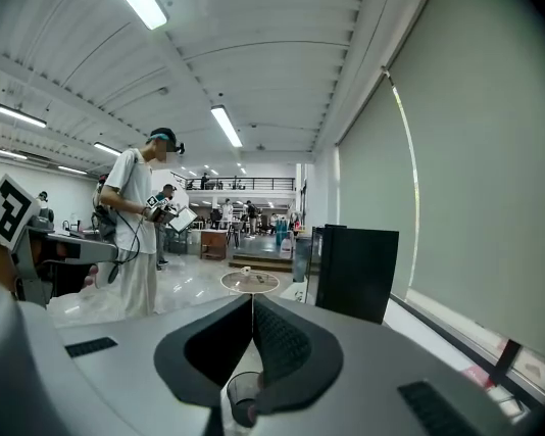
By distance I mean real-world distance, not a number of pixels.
distance between pixel (118, 152) and pixel (304, 128) ... 14 feet
true distance pixel (152, 231) to pixel (297, 176) ... 14 feet
depth reading for pixel (363, 206) ... 6 feet
distance camera to pixel (152, 231) ... 3 feet
greater camera distance (pixel (118, 152), pixel (380, 298)) ... pixel (118, 152)
front-most of pixel (297, 176), pixel (304, 128) ... pixel (304, 128)
pixel (289, 106) distance to camera ... 7 feet
pixel (363, 206) distance from pixel (289, 106) ... 6 feet
